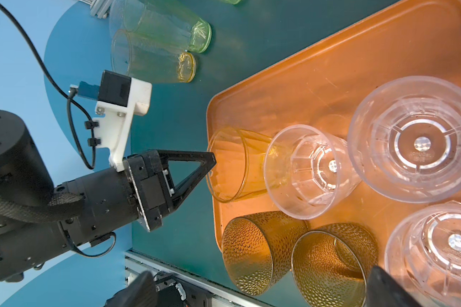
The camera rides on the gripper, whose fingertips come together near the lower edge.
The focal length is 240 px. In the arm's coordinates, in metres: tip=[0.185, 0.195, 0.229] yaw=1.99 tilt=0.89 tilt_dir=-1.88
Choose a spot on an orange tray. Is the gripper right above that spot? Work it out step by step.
Orange tray: at (418, 39)
Where the gripper would land: (392, 208)
Gap right in the picture ≈ 0.033 m
Gap up in the picture ≈ 0.164 m
Picture right, in the arm's axes = (cos(yaw), sin(yaw)) = (cos(1.99), sin(1.99)) = (-0.407, 0.913)
Picture up, in the arm's axes = (-sin(yaw), cos(yaw)) = (-0.913, -0.407)
Move = gap right * picture right + gap up * picture up = 0.033 * (-0.407, 0.913) + 0.164 * (-0.913, -0.407) = (-0.163, -0.037) m
Goal = tip + move = (0.185, 0.195) + (-0.163, -0.037) = (0.022, 0.158) m
Length of the move = sqrt((-0.163)^2 + (-0.037)^2) = 0.167 m
Lined up (within 0.02 m)? 0.167 >= 0.02, so no
